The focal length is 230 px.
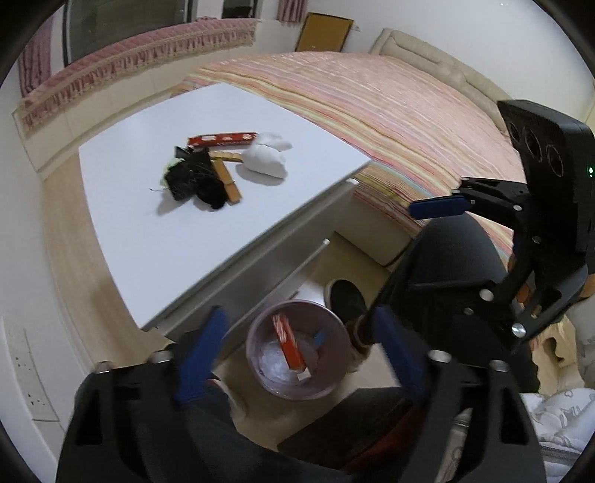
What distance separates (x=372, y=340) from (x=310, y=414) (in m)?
0.281

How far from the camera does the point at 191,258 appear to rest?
18.2 cm

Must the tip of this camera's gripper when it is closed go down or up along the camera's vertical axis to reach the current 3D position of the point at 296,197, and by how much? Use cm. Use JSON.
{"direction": "up", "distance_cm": 9.3}

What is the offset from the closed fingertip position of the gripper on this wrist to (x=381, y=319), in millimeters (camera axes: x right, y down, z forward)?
(39, -3, -30)

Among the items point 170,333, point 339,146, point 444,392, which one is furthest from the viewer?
point 339,146

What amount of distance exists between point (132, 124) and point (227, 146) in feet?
0.729

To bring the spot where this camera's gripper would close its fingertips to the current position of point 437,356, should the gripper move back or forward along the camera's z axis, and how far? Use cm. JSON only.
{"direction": "back", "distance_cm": 6.1}

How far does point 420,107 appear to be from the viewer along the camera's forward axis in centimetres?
76.9

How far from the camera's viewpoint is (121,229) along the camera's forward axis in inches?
7.11

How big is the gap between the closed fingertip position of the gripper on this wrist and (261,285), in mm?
210

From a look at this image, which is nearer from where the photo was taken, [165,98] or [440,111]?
[440,111]

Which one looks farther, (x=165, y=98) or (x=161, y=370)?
(x=165, y=98)

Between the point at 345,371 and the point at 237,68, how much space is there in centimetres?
106.6

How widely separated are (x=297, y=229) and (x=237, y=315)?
0.177 m

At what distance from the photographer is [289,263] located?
0.364 metres

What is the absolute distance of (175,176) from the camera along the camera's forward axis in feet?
0.618

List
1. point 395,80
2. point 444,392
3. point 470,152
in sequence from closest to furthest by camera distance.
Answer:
point 444,392 < point 470,152 < point 395,80

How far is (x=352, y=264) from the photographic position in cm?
76.4

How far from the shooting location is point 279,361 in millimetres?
567

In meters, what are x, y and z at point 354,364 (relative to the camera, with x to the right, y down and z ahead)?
(0.151, 0.313, 0.570)

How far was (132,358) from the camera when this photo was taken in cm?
49.3

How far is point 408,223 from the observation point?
493 millimetres

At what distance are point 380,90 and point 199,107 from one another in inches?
32.82

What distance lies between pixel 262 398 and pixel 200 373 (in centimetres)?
56.9

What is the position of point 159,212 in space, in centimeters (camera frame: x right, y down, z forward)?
(-14.3, -4.0, 19.9)

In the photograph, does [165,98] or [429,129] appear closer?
[429,129]

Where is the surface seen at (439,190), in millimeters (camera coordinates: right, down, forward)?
(333, -147, 462)
